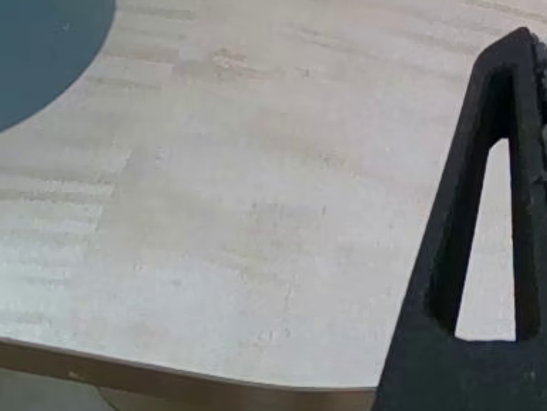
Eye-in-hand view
Point x=195, y=246 appears at a camera distance of 27.2 centimeters.
Given point x=199, y=130 and point x=112, y=340, the farther one from the lens is point x=199, y=130.
Point x=91, y=198 lies at roughly 28.4 centimeters from the camera.
Measured from the camera, point x=289, y=168 is 28.7 centimeters away.
As the crow flies, point x=289, y=168 to point x=392, y=103 is 4.2 centimeters.
Point x=101, y=40 is at a depth of 31.7 centimeters.
